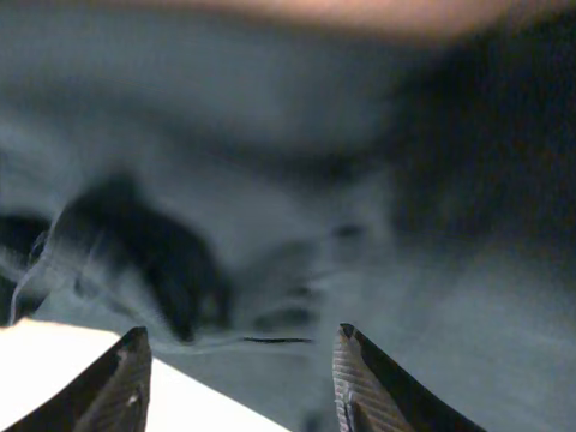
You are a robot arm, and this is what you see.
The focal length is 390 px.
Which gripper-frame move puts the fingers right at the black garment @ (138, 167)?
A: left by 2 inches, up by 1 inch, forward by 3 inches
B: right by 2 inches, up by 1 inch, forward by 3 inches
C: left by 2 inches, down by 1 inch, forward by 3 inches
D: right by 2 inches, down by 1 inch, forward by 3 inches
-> A: left by 2 inches, up by 1 inch, forward by 3 inches
